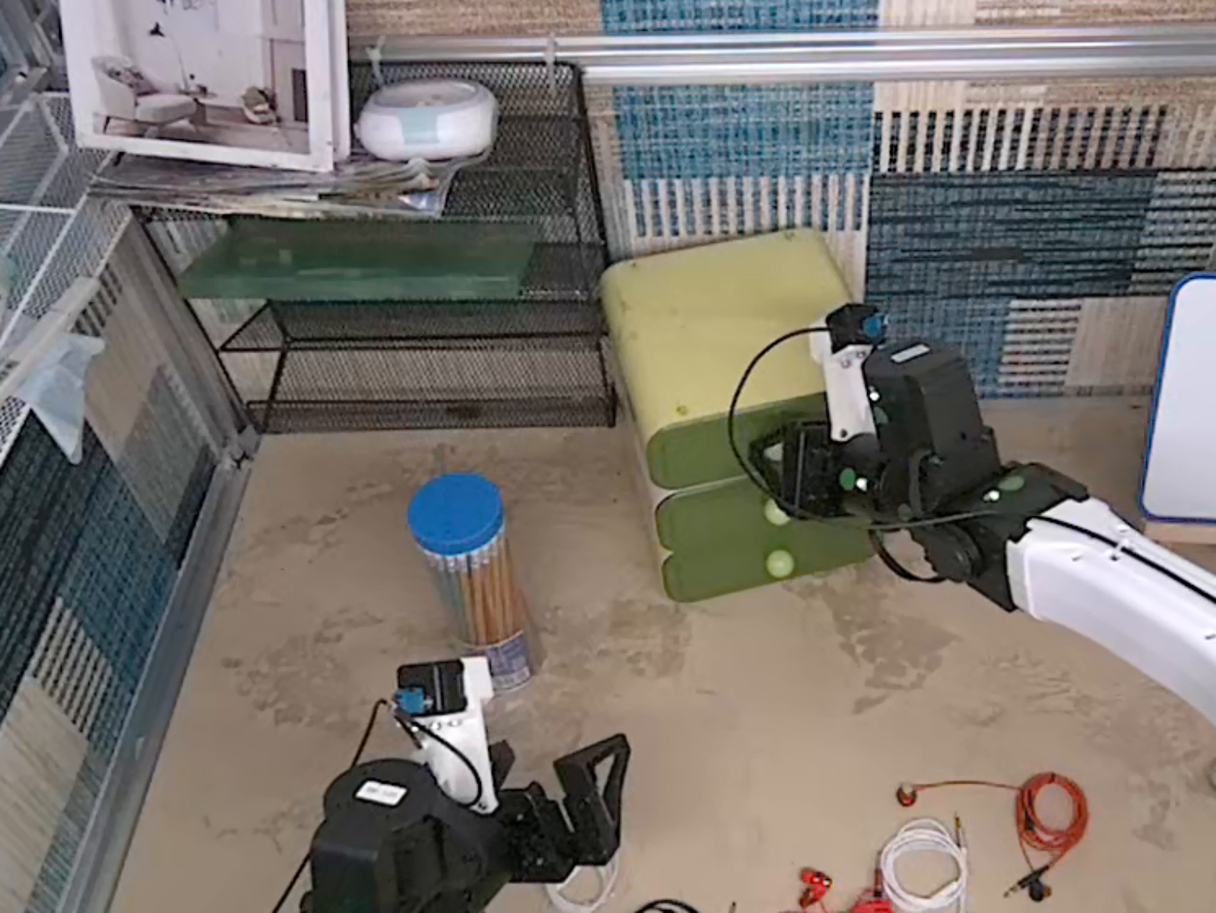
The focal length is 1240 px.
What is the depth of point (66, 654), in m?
0.987
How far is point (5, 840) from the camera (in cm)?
90.2
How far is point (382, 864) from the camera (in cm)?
60.3
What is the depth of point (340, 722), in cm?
101.4
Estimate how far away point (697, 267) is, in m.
1.039
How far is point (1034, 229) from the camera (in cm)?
112.0
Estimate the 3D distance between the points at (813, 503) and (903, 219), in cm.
37.7
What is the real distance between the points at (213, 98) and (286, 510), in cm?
43.2
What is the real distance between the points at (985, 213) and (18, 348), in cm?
76.3
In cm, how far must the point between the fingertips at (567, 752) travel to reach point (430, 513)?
20.8
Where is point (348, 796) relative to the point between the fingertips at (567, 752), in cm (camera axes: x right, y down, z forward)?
-7.6, -1.4, -19.9
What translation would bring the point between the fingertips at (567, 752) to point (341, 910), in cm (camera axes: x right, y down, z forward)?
-7.5, 4.0, -21.2
